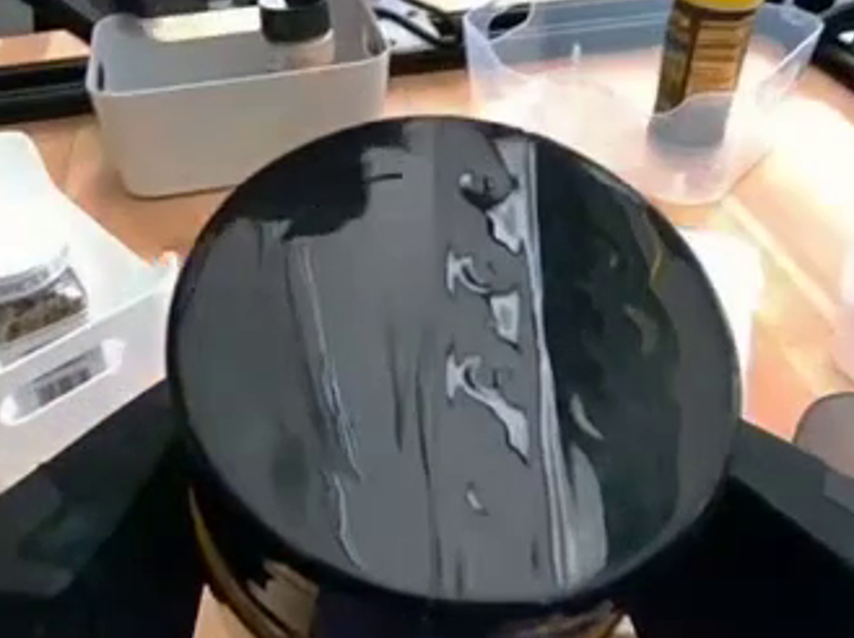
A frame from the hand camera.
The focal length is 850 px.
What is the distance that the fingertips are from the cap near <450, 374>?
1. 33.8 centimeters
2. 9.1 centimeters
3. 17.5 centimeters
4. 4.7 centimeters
4. 4.7 centimeters
